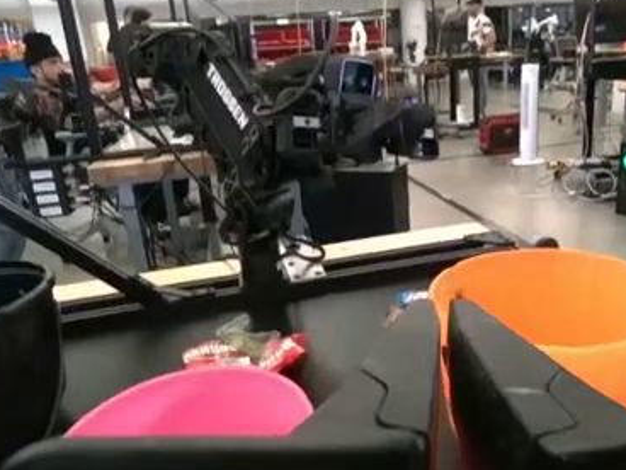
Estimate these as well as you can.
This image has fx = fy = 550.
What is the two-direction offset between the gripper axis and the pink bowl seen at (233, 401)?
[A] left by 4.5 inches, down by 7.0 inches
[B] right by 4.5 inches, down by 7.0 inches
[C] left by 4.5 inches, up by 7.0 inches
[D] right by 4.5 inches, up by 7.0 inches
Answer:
[A] left by 4.5 inches, down by 7.0 inches
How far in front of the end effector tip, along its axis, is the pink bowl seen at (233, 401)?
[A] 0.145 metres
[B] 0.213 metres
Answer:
[B] 0.213 metres
